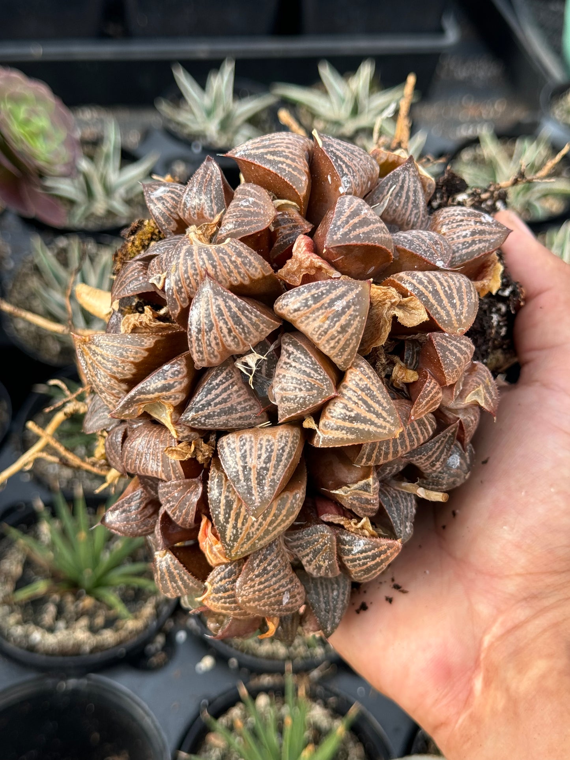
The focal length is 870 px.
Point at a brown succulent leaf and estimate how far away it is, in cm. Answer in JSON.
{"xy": [219, 268], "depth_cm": 25.3}
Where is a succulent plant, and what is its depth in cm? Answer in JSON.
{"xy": [291, 375], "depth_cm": 25.3}
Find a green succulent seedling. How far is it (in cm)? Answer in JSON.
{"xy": [346, 103], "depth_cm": 55.1}
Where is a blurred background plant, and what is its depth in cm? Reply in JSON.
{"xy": [213, 108], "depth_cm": 56.5}
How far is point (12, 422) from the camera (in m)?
0.466
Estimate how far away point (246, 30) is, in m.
0.620
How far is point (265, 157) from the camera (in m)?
0.272
